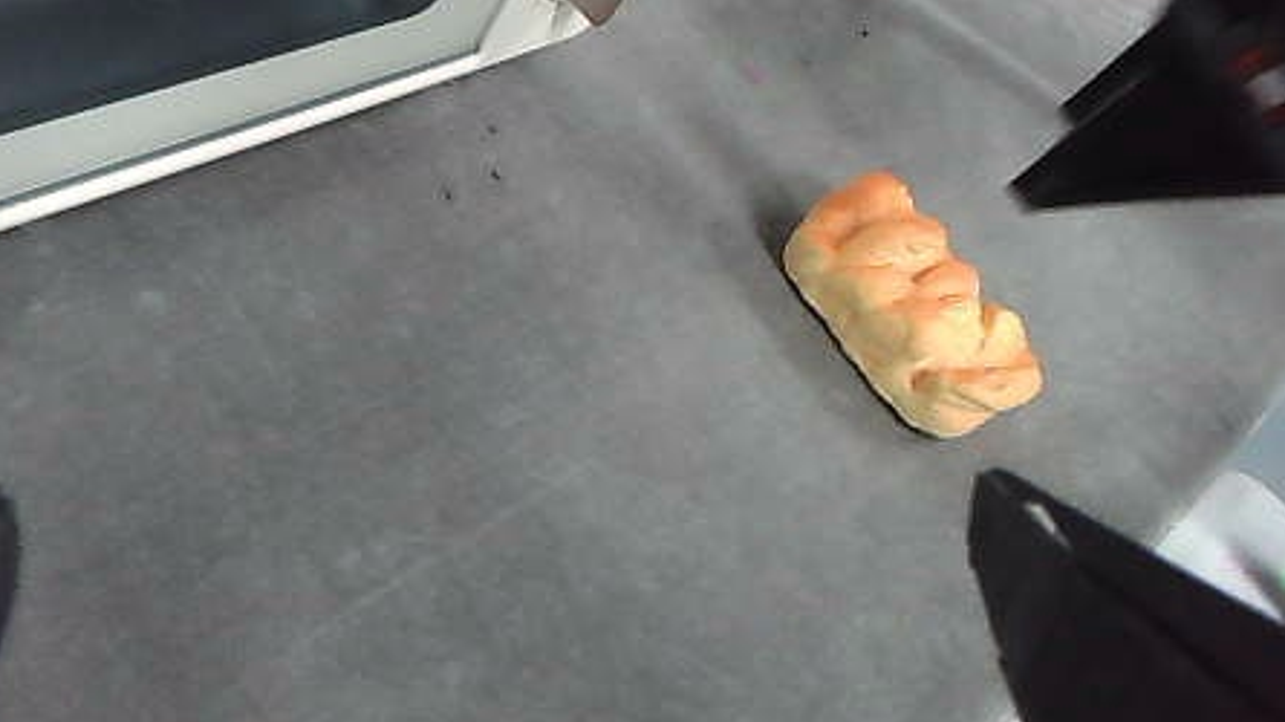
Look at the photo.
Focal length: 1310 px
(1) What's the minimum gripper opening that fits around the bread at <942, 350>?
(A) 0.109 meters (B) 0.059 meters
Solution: B
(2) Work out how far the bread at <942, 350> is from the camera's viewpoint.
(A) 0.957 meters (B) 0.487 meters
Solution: B
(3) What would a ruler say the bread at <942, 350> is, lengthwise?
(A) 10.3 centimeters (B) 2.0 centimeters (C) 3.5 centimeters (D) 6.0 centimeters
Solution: A
